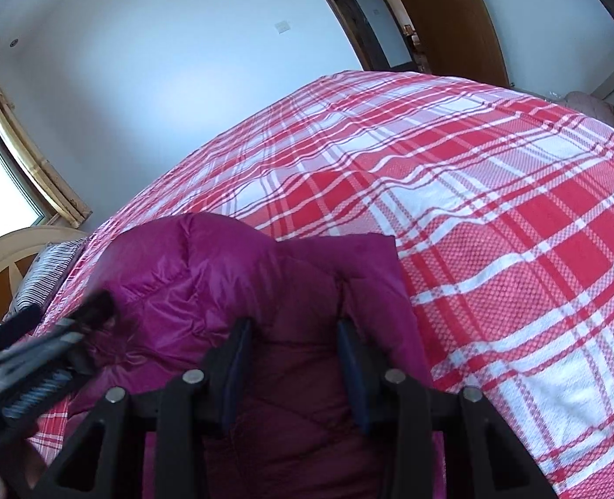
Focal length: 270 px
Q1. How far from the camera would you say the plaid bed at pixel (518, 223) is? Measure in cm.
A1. 13.1 centimetres from the camera.

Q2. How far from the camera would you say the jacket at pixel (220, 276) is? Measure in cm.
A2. 11.5 centimetres from the camera.

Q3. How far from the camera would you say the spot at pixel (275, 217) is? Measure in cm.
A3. 29.0 centimetres from the camera.

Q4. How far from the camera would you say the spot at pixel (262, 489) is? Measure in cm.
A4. 7.3 centimetres from the camera.

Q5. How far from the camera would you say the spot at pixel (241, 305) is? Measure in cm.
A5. 11.3 centimetres from the camera.

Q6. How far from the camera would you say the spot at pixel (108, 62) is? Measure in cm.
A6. 129.4 centimetres from the camera.

